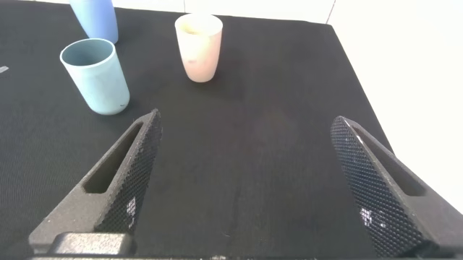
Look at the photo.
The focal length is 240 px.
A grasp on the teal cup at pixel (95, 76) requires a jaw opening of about 7.1 cm.
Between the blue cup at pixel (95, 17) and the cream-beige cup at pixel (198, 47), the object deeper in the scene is the blue cup.
